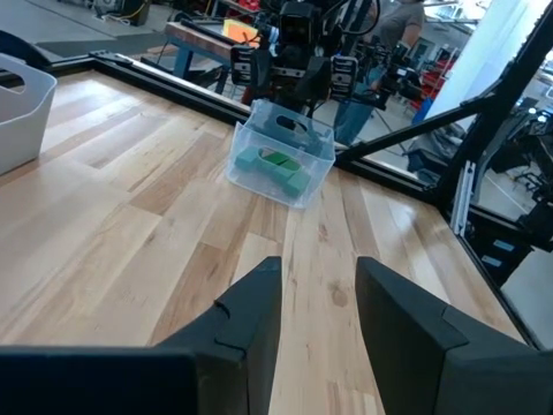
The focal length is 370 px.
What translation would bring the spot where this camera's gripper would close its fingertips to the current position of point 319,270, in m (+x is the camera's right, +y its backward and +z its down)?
(0.033, -0.295, 0.048)

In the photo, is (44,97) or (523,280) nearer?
(44,97)

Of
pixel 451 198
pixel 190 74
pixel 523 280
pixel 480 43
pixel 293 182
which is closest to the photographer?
pixel 293 182

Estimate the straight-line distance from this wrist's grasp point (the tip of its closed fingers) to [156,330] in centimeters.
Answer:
19.6

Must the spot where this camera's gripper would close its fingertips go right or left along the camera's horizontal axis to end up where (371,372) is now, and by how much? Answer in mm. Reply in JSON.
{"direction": "right", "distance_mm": 64}

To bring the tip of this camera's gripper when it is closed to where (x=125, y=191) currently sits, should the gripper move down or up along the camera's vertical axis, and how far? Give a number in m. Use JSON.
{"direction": "up", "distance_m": 0.036}

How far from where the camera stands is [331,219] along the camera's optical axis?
1.728 ft

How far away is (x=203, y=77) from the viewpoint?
6.968 ft

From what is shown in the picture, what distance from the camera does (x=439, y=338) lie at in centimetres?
6.2

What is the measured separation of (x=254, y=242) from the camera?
0.405 meters

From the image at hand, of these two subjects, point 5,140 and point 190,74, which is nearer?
point 5,140

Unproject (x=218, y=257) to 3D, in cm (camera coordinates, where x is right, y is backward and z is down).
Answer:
(-5.5, -36.1, 4.8)

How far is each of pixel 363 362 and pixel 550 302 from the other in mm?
3228

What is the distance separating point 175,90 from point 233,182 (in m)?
0.316

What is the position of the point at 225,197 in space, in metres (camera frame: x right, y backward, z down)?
(-0.063, -0.468, -0.012)

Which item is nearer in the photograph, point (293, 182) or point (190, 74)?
point (293, 182)

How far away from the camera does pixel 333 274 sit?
1.338ft

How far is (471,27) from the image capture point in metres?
3.672

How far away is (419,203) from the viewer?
0.737 metres

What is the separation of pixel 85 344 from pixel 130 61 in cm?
68.0

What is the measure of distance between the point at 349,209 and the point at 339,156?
18.8 centimetres

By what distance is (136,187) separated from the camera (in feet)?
1.360

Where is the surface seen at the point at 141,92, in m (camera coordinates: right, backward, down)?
(-0.244, -0.684, -0.207)

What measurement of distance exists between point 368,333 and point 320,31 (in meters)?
0.520

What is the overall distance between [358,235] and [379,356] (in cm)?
43.7

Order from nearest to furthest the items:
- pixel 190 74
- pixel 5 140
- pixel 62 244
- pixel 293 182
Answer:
pixel 62 244 < pixel 5 140 < pixel 293 182 < pixel 190 74

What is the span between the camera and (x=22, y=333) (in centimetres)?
22.9
